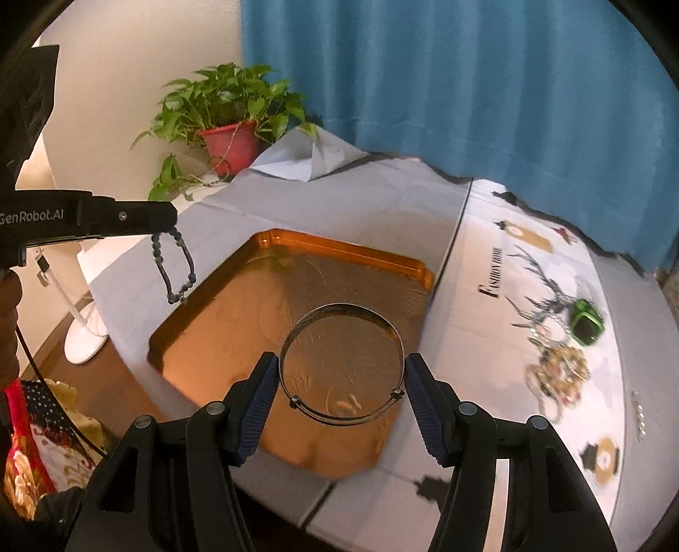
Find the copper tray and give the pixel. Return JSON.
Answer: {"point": [339, 248]}
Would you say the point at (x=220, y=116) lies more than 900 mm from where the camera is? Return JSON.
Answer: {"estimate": false}
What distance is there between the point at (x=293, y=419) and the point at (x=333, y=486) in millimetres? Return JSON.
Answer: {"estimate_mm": 66}
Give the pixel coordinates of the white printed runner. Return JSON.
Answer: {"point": [480, 340]}
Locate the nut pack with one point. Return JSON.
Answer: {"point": null}
